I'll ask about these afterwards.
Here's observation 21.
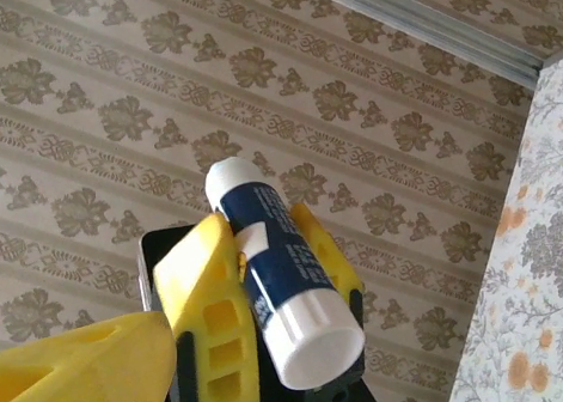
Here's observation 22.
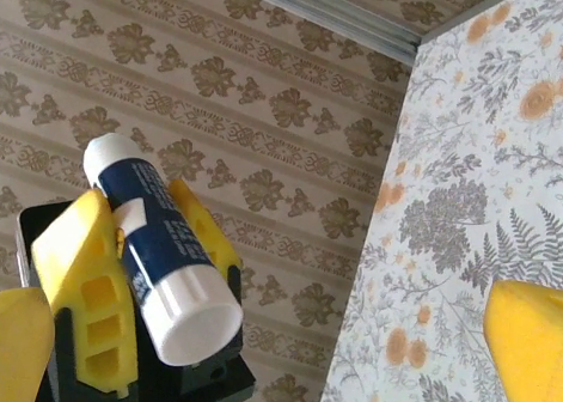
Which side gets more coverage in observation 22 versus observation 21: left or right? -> right
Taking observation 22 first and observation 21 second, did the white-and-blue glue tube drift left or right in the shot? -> right
